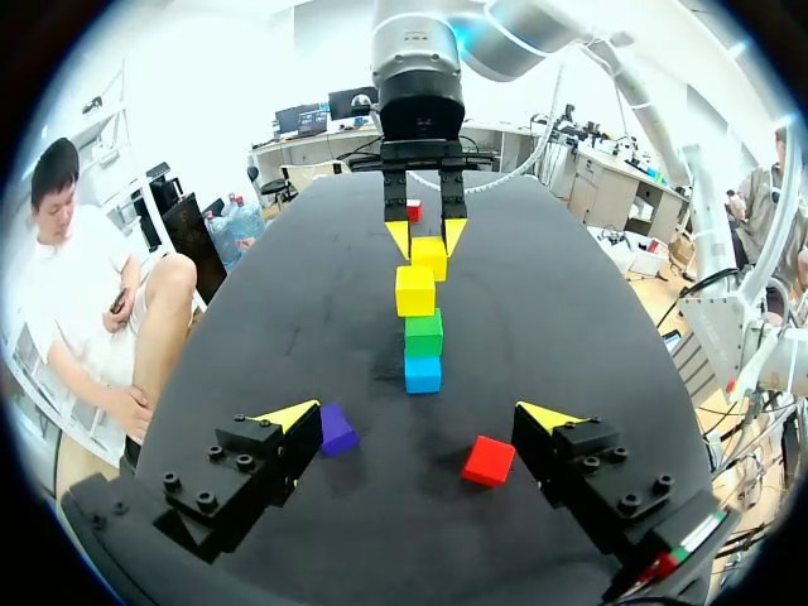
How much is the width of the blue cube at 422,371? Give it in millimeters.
29 mm
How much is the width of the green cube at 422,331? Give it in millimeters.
29 mm
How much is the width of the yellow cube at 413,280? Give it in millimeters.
30 mm
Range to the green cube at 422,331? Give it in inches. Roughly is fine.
8 in
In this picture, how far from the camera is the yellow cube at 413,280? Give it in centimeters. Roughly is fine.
21 cm
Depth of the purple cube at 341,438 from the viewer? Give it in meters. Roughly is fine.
0.18 m
